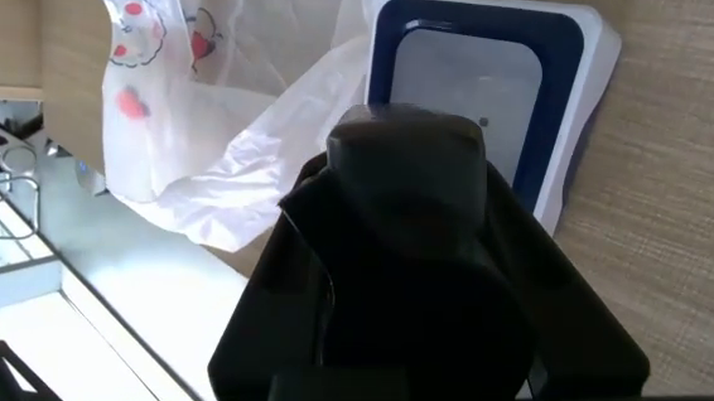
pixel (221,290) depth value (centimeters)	165.1
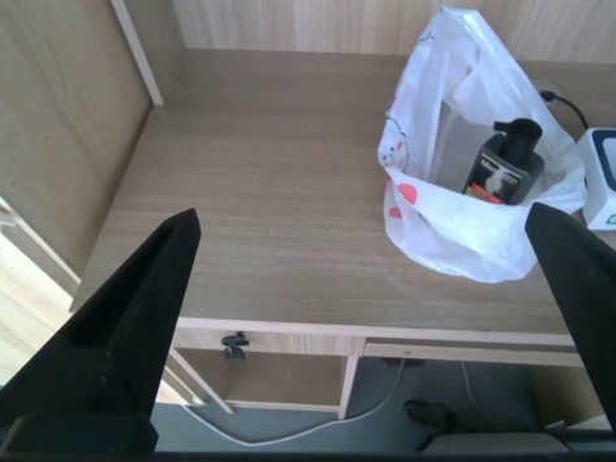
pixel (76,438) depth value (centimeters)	6.5
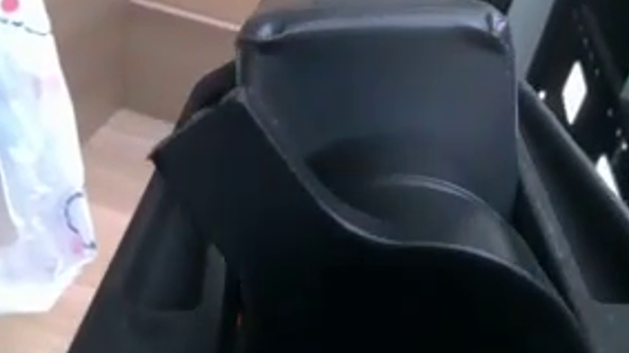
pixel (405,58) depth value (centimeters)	8.7
